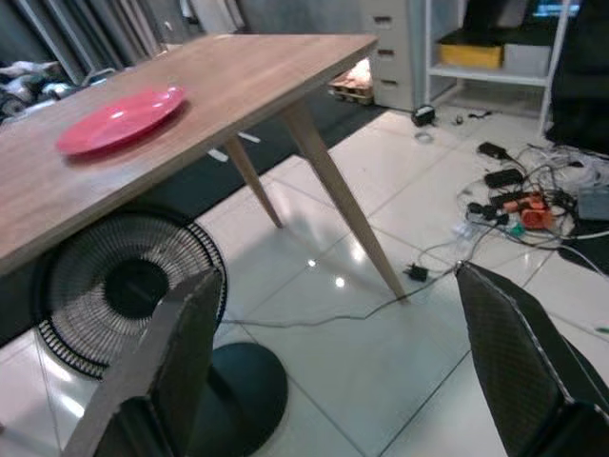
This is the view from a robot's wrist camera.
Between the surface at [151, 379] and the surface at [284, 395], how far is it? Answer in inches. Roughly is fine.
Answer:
roughly 38 inches
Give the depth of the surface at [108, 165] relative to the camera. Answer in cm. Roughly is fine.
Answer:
roughly 50 centimeters
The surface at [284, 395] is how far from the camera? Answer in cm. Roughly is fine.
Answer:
roughly 95 centimeters
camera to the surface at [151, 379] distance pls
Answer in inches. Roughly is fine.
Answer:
roughly 3 inches
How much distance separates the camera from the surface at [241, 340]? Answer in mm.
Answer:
roughly 1095 millimeters
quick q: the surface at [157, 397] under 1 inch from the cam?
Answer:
no
